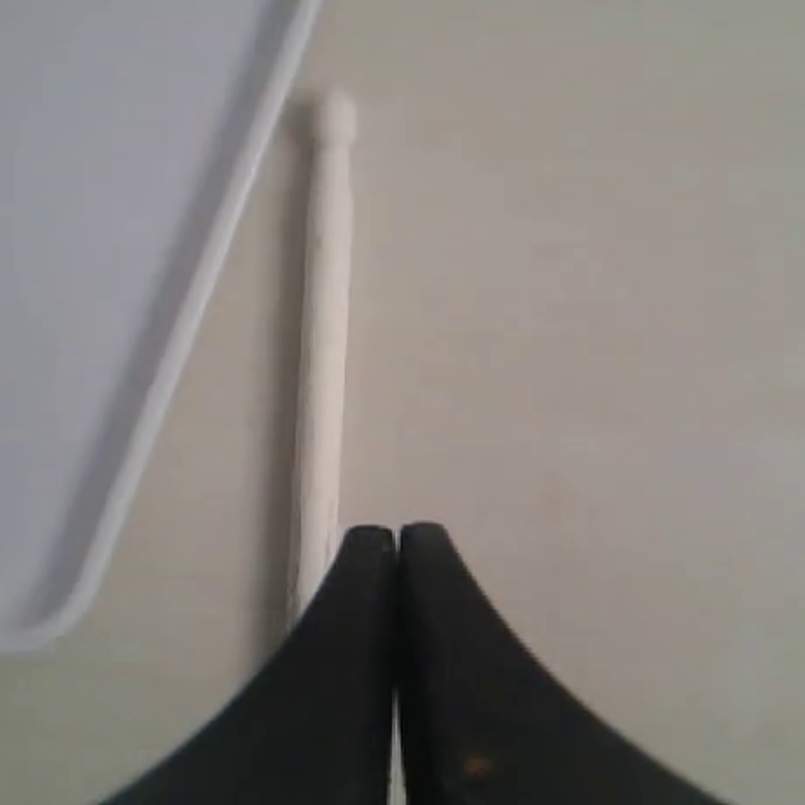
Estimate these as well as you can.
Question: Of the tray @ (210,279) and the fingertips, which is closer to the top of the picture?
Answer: the tray @ (210,279)

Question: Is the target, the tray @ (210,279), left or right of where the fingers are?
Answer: left

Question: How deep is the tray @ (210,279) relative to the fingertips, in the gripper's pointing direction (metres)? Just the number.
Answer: 0.156

